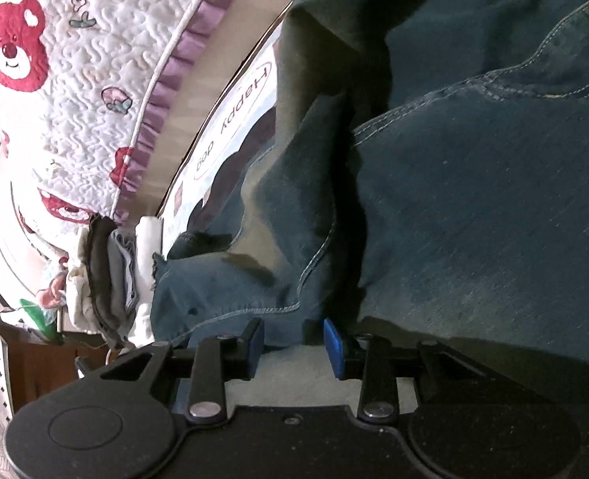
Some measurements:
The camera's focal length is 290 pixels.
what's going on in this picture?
a black gripper with blue-tipped fingers is held over some dark denim fabric, with a quilted bear-print cover and a pile of folded cloth off to the left.
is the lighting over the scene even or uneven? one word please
uneven
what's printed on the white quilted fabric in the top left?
red bear faces and small motifs
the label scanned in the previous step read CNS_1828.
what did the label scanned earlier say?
the label read CNS_1828.
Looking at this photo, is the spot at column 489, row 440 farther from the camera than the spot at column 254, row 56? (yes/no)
No
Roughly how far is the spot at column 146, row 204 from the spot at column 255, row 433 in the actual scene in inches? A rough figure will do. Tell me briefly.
Close to 33 in.
